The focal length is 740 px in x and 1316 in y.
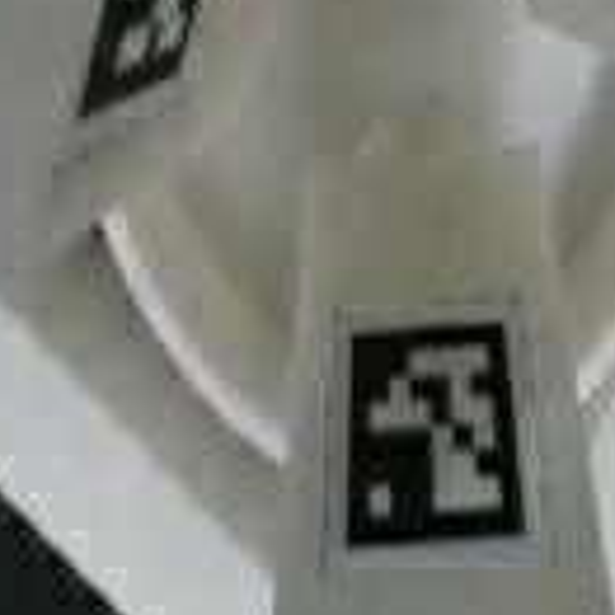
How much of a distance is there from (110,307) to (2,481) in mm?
25

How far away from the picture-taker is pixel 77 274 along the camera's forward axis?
0.471 ft

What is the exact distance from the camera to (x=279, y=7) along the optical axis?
13.4 cm

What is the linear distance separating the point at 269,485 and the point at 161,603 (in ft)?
0.077

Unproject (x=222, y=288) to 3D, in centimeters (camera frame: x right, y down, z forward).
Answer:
(-1.5, -0.2, 13.4)

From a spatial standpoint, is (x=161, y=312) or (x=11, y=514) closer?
(x=161, y=312)

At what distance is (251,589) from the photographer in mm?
136

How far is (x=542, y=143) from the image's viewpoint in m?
0.129

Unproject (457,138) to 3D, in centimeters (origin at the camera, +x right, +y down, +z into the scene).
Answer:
(2.7, -1.7, 13.0)

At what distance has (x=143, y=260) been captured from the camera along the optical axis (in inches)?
4.78

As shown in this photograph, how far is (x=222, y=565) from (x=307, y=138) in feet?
0.152

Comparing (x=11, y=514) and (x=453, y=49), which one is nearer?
(x=453, y=49)

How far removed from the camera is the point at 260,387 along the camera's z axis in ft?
0.429

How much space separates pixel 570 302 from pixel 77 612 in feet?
0.404

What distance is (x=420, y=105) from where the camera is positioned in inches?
5.22

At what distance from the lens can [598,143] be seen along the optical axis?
0.404ft

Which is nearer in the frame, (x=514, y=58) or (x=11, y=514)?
(x=514, y=58)

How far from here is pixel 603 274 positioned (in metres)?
0.118

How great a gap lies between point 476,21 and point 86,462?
0.082 metres

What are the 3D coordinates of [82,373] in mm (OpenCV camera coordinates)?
(-39, 7, 136)

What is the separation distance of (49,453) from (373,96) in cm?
6.8
